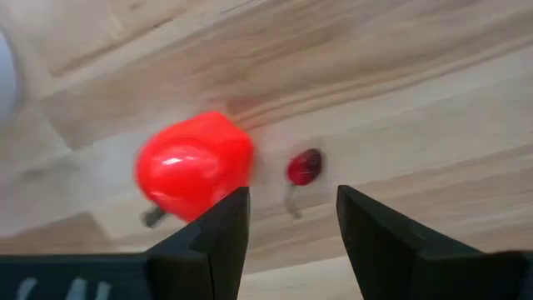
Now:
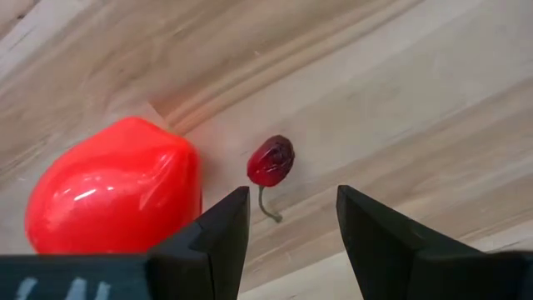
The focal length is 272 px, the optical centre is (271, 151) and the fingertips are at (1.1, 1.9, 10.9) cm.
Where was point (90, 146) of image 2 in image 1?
[184, 127]
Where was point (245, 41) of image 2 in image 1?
[307, 75]
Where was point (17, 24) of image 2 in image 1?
[153, 30]
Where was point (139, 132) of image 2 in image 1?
[217, 124]
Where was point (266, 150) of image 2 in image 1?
[303, 158]
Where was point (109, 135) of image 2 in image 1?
[199, 122]
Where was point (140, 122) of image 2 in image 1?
[219, 116]
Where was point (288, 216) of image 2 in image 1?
[306, 214]
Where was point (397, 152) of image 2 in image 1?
[406, 183]
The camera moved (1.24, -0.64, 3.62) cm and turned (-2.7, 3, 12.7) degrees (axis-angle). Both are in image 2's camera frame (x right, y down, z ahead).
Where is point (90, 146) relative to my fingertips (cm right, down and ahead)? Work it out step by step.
In image 1: (184, 127)
Lens distortion: small
Without the rotation = (184, 127) rotated by (2.7, -3, -12.7) degrees = (163, 135)
Disparity in x = 163 - 90 = 73 px
Pixels from centre = 163 - 271 = -108 px
Depth = (focal length · move right - pixels from centre · move ahead) / disparity = (272 · 1.24 - (-108) · 3.62) / 73 = (337.28 - (-390.96)) / 73 = 728.24 / 73 = 10.0 cm
Right of the camera = (x - centre x) · depth / focal length = (90 - 271) · 10.0 / 272 = -6.7 cm
Down from the camera = (y - centre y) · depth / focal length = (146 - 151) · 10.0 / 272 = -0.2 cm
Offset = (right, down, depth) - fingertips = (-6.7, -0.2, 10.0) - (1.1, 1.9, 10.9) = (-7.8, -2.1, -0.9) cm
Between the fingers? no
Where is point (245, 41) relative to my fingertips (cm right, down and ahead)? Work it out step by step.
In image 1: (307, 75)
Lens distortion: small
Without the rotation = (307, 75) rotated by (2.7, -3, -12.7) degrees = (274, 57)
Disparity in x = 274 - 245 = 29 px
Pixels from centre = 274 - 271 = 3 px
Depth = (focal length · move right - pixels from centre · move ahead) / disparity = (272 · 1.24 - 3 · 3.62) / 29 = (337.28 - 10.86) / 29 = 326.42 / 29 = 11.3 cm
Right of the camera = (x - centre x) · depth / focal length = (245 - 271) · 11.3 / 272 = -1.1 cm
Down from the camera = (y - centre y) · depth / focal length = (41 - 151) · 11.3 / 272 = -4.6 cm
Offset = (right, down, depth) - fingertips = (-1.1, -4.6, 11.3) - (1.1, 1.9, 10.9) = (-2.2, -6.5, 0.4) cm
Between the fingers? no
